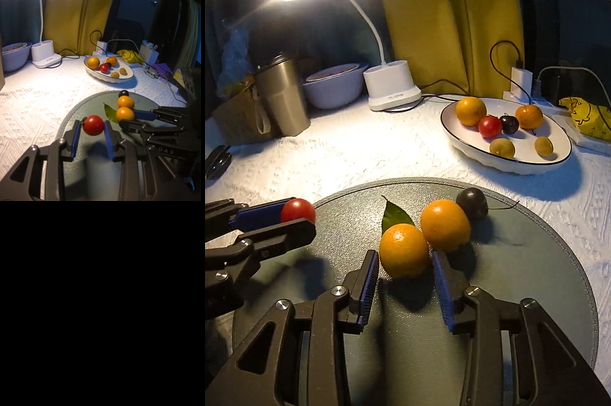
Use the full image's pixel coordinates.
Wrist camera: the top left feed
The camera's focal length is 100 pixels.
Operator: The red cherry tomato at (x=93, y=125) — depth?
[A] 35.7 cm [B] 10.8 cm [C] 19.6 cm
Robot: [B]
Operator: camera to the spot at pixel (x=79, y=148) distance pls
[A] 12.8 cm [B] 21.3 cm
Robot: [A]
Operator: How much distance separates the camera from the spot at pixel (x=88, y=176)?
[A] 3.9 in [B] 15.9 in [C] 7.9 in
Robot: [A]
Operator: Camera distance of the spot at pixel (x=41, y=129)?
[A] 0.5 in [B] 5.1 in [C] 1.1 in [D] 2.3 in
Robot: [B]
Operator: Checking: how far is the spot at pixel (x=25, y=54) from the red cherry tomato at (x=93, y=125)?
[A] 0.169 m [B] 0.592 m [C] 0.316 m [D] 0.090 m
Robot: [C]
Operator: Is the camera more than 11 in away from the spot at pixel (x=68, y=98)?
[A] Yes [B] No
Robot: [B]
